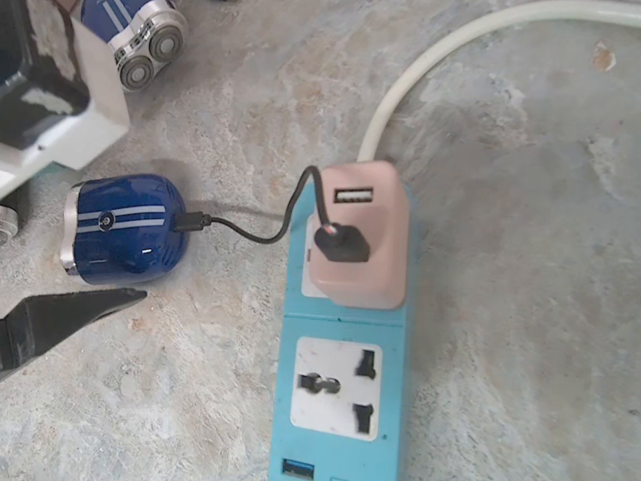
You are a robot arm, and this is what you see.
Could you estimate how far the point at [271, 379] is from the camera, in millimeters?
Around 241 millimeters.
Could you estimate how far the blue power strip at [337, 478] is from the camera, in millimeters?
Around 197 millimeters.
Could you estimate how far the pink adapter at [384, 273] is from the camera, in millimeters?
Around 166 millimeters.
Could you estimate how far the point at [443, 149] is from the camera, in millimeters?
Around 249 millimeters.
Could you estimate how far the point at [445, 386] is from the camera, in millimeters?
Around 225 millimeters.
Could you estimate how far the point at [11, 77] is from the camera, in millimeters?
Around 115 millimeters.
